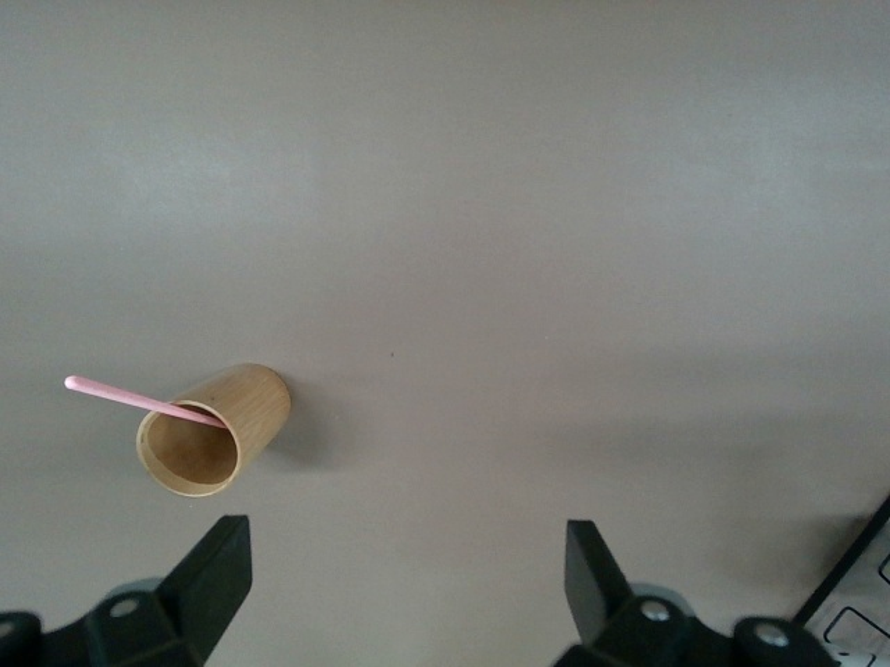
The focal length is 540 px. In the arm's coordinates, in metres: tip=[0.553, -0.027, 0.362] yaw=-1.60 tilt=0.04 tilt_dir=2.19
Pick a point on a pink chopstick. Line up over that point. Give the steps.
Pink chopstick: pixel (75, 382)
Where the gripper would land: (444, 345)
Offset right in the picture ≈ -0.216 m
Offset up in the picture ≈ 0.012 m (measured parallel to the ground, though from here the point appears below the landing spot)
Picture right, in the arm's axes = (cos(yaw), sin(yaw)) = (cos(-1.60), sin(-1.60)) = (-0.029, -1.000)
Picture up, in the arm's axes = (-sin(yaw), cos(yaw)) = (1.000, -0.029)
Move = offset right · picture right + offset up · picture up = -0.216 · (-0.029, -1.000) + 0.012 · (1.000, -0.029) = (0.018, 0.216) m
New position = tip + move = (0.553, -0.027) + (0.018, 0.216) = (0.571, 0.189) m
Length of the move = √(0.018² + 0.216²) = 0.217 m
Already lined up (within 0.02 m)? 0.217 ≥ 0.02, so no
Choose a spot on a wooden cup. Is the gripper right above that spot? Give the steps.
Wooden cup: pixel (189, 457)
Where the gripper would land: (444, 345)
Offset right in the picture ≈ -0.215 m
Offset up in the picture ≈ -0.080 m
Picture right, in the arm's axes = (cos(yaw), sin(yaw)) = (cos(-1.60), sin(-1.60)) = (-0.029, -1.000)
Picture up, in the arm's axes = (-sin(yaw), cos(yaw)) = (1.000, -0.029)
Move = offset right · picture right + offset up · picture up = -0.215 · (-0.029, -1.000) + (-0.080) · (1.000, -0.029) = (-0.074, 0.217) m
New position = tip + move = (0.553, -0.027) + (-0.074, 0.217) = (0.479, 0.190) m
Length of the move = √((-0.074)² + 0.217²) = 0.229 m
Lined up (within 0.02 m)? 0.229 ≥ 0.02, so no
